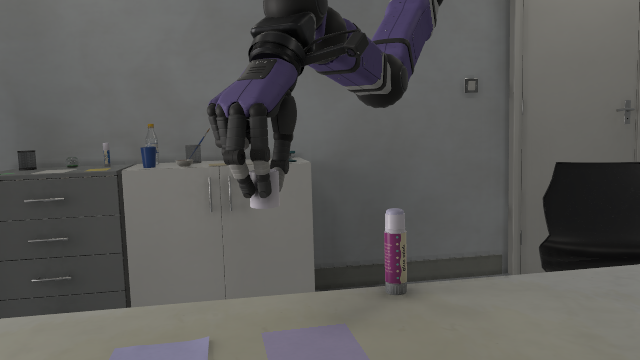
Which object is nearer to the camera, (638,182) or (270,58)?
(270,58)

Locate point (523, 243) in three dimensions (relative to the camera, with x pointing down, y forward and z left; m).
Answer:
(0.396, 3.236, -1.268)

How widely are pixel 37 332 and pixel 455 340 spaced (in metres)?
0.484

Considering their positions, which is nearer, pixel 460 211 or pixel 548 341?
pixel 548 341

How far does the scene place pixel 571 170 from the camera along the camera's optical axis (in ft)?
6.931

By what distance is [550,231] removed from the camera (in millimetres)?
2109

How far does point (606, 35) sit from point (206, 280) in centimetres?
277.4

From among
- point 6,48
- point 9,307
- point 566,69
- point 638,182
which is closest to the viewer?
point 638,182

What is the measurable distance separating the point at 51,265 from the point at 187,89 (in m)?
1.139

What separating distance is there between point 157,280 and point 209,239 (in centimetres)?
31.5

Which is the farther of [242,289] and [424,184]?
[424,184]

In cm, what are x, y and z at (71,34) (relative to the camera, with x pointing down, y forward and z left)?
(-77.3, 275.9, 132.0)

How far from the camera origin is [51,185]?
2.381 metres

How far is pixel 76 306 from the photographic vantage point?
2453 millimetres

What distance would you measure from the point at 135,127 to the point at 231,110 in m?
2.537

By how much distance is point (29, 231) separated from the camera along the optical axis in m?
2.385

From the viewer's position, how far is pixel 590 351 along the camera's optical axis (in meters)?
0.522

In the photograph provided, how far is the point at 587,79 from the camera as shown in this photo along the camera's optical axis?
10.496 ft

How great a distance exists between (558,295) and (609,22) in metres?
3.102

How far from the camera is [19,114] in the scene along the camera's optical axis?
2754mm

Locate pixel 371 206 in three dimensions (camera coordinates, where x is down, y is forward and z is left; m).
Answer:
(0.160, 3.137, -0.311)

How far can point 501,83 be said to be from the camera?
3.201m

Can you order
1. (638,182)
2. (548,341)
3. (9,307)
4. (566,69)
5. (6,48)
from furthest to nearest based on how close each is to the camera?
(566,69)
(6,48)
(9,307)
(638,182)
(548,341)
